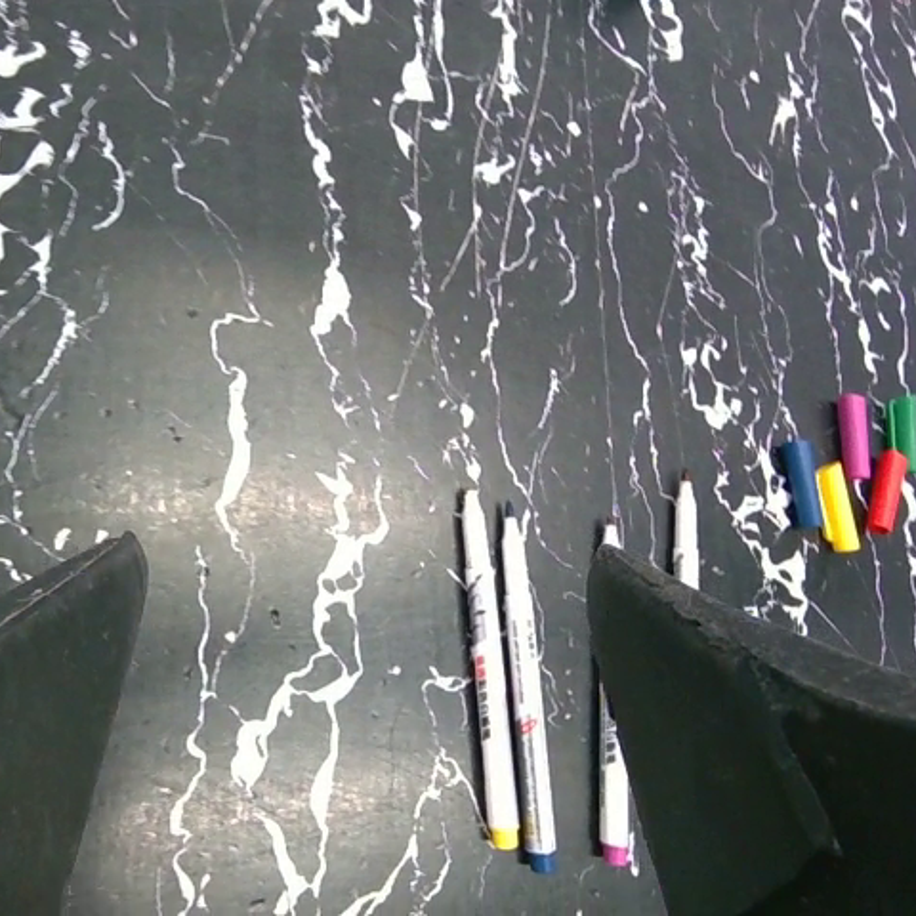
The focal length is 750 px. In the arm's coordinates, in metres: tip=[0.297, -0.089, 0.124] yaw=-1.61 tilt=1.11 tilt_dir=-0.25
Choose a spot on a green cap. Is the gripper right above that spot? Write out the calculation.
Green cap: at (903, 409)
Where the gripper would land: (234, 578)
Gap right in the picture ≈ 0.343 m
Gap up in the picture ≈ 0.093 m
Picture right, in the arm's axes = (cos(yaw), sin(yaw)) = (cos(-1.61), sin(-1.61)) = (-0.039, -0.999)
Picture up, in the arm's axes = (-sin(yaw), cos(yaw)) = (0.999, -0.039)
Move = gap right * picture right + gap up * picture up = 0.343 * (-0.039, -0.999) + 0.093 * (0.999, -0.039) = (0.080, -0.346) m
Target = tip + move = (0.297, -0.089) + (0.080, -0.346) = (0.377, -0.435) m
Distance to move = sqrt(0.080^2 + (-0.346)^2) = 0.355 m
Lined up (within 0.02 m)? 0.355 >= 0.02, so no
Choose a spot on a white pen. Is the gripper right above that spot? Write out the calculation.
White pen: at (521, 619)
Where the gripper would land: (234, 578)
Gap right in the picture ≈ 0.107 m
Gap up in the picture ≈ -0.014 m
Picture right, in the arm's axes = (cos(yaw), sin(yaw)) = (cos(-1.61), sin(-1.61)) = (-0.039, -0.999)
Picture up, in the arm's axes = (-sin(yaw), cos(yaw)) = (0.999, -0.039)
Move = gap right * picture right + gap up * picture up = 0.107 * (-0.039, -0.999) + (-0.014) * (0.999, -0.039) = (-0.018, -0.106) m
Target = tip + move = (0.297, -0.089) + (-0.018, -0.106) = (0.279, -0.195) m
Distance to move = sqrt((-0.018)^2 + (-0.106)^2) = 0.108 m
Lined up (within 0.02 m)? 0.108 >= 0.02, so no
